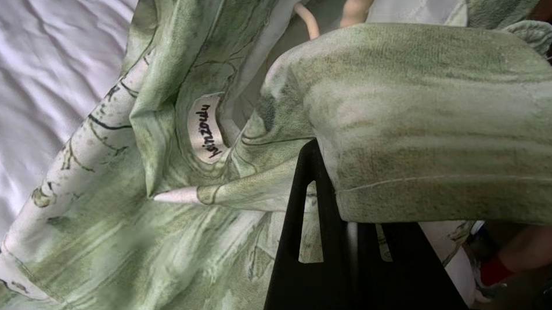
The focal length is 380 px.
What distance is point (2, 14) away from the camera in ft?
1.50

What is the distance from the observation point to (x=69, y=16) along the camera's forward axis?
0.51 meters

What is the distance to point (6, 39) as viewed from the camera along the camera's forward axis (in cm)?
44.0

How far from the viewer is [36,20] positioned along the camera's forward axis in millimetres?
476

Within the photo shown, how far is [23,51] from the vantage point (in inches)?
17.30

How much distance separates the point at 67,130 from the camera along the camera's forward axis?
1.334 ft

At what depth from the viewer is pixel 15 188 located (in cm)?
34.7

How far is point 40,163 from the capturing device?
37.1 centimetres

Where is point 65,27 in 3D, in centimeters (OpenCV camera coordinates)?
(-25.9, -15.8, 49.0)

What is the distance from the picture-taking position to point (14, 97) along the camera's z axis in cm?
40.1

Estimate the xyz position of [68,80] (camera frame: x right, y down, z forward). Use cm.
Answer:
(-23.3, -8.4, 44.3)
